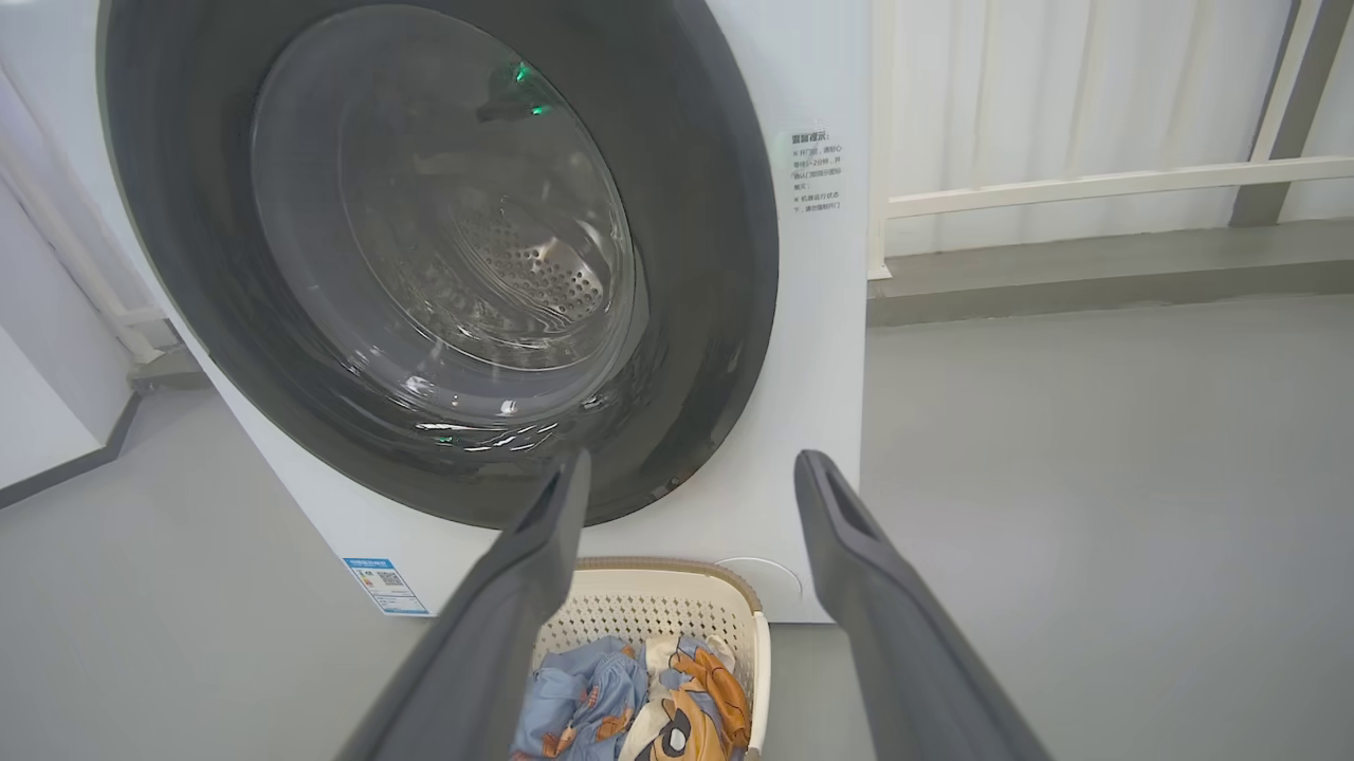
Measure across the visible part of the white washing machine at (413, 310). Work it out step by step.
Actual size ≈ 53.9 cm
Edges: (168, 310), (863, 310)
Apparent size = 863 − 168 = 695 px
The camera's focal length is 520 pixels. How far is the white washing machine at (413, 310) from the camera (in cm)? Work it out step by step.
Depth = focal length × actual size / apparent size = 520 × 53.9 / 695 = 40.3 cm
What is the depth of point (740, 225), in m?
0.291
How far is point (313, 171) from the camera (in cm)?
38.4
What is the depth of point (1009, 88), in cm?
104.8
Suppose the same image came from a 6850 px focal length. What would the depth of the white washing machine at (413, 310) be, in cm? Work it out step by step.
Depth = focal length × actual size / apparent size = 6850 × 53.9 / 695 = 531.2 cm
